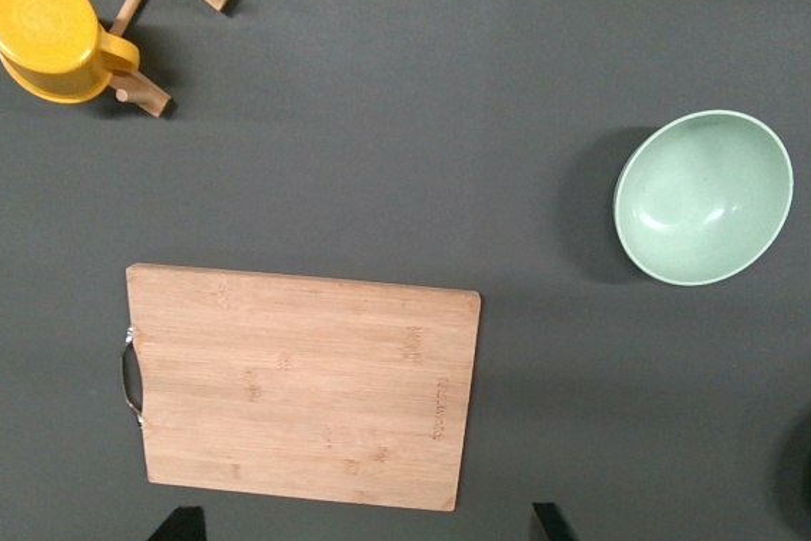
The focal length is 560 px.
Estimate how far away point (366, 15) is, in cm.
44.3
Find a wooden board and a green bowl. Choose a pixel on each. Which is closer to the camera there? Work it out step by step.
Wooden board: at (312, 388), depth ≈ 54.3 cm
Green bowl: at (704, 189), depth ≈ 46.4 cm
Compare the depths: 46.4 < 54.3
Closer: green bowl
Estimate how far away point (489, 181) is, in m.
0.482
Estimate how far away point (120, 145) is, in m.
0.486
